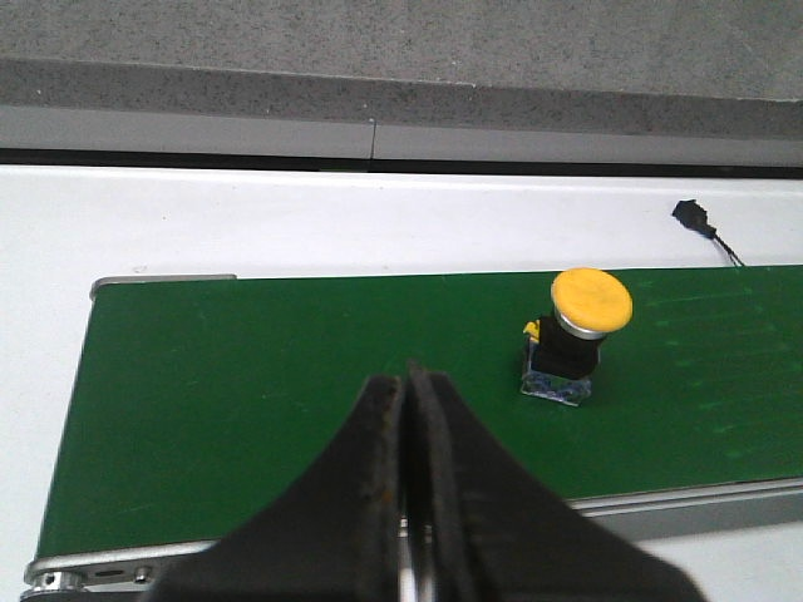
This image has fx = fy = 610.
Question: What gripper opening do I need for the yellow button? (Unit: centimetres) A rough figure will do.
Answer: Around 4 cm

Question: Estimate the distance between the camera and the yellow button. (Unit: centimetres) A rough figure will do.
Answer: Around 29 cm

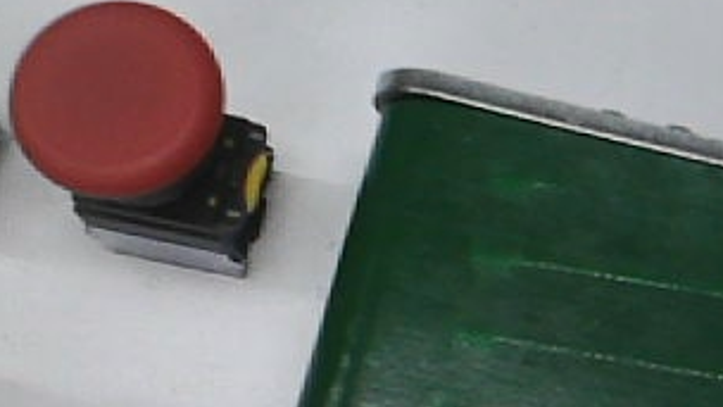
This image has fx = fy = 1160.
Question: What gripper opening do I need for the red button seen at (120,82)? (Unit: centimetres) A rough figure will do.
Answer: Around 4 cm

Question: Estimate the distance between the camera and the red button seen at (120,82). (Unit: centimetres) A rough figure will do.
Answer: Around 21 cm

